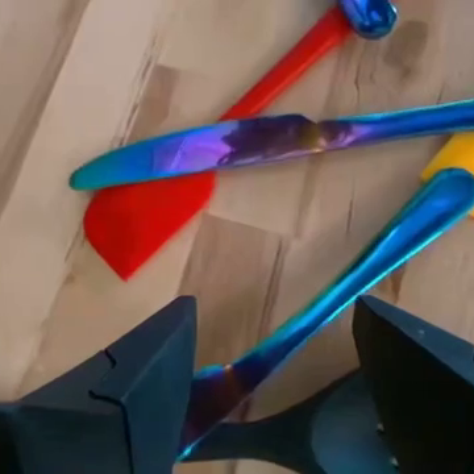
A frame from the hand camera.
Q: Cutting the photo along a vertical line between the red spatula near (194,178) and the iridescent knife near (340,132), which half, right or left, would the red spatula near (194,178) end up in?
A: left
Q: If the red spatula near (194,178) should be pushed toward the iridescent blue-purple utensil handle near (365,269), do the fingers go on its left or right side in the camera image?
A: left
